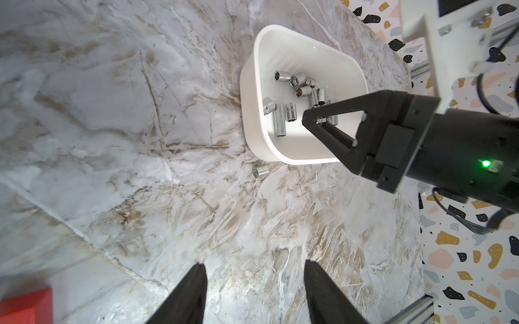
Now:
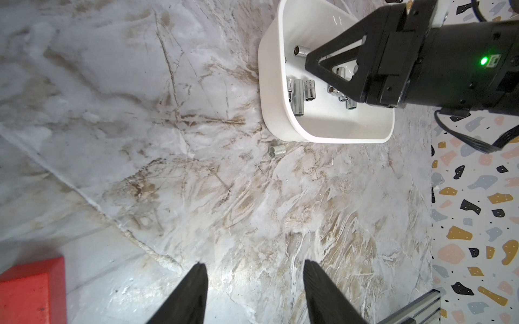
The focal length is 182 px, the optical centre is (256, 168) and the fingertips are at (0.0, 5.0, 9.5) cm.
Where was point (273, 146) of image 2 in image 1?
[256, 166]
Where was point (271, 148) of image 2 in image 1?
[255, 169]
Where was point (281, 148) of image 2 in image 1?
[264, 169]
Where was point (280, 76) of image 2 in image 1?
[258, 109]
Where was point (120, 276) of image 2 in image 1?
[107, 303]
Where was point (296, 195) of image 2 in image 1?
[281, 212]
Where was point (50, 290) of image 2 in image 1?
[37, 322]
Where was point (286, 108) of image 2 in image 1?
[265, 138]
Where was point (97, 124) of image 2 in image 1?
[85, 159]
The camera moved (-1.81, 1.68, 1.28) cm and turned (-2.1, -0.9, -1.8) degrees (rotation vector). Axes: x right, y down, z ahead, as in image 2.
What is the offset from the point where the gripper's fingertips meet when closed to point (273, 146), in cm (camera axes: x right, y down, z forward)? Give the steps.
Match in image 1: (256, 166)
Lens distortion: small
Without the rotation = (256, 166) rotated by (2.1, 0.9, 1.8) degrees = (259, 159)
Shift in x = 259 − 273 = -14 px
Pixels from centre = 259 − 256 = 3 px
Depth = (focal length × move right − pixels from centre × move ahead) ÷ shift = (182 × (-1.81) − 3 × 1.28) ÷ (-14) = (-329.42 − 3.84) ÷ (-14) = -333.26 ÷ (-14) = 23.8 cm
Right of the camera ≈ 2.2 cm
Down from the camera ≈ -2.7 cm
Offset = (right, down, depth) − fingertips = (2.2, -2.7, 23.8) − (0.0, 5.0, 9.5) = (2.2, -7.7, 14.3) cm
Between the fingers? no
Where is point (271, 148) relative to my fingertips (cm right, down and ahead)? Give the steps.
Match in image 1: (255, 169)
Lens distortion: small, but non-square pixels can throw off triangulation
Depth ≈ 24.7 cm
Right of the camera ≈ 2.1 cm
Down from the camera ≈ -2.5 cm
Offset = (right, down, depth) − fingertips = (2.1, -2.5, 24.7) − (0.0, 5.0, 9.5) = (2.1, -7.5, 15.2) cm
Between the fingers? no
